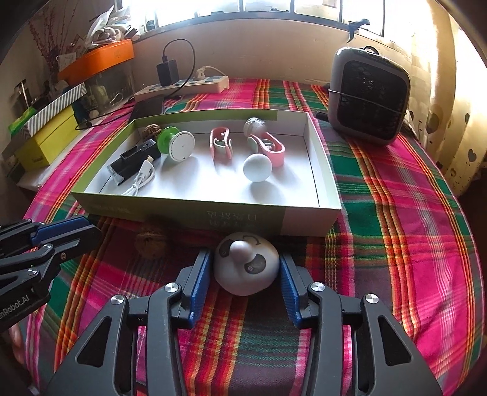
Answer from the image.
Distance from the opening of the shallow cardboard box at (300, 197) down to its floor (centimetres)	3.5
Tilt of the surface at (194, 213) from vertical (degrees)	1
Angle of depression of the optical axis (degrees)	49
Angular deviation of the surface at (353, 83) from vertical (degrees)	6
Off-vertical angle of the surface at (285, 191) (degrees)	88
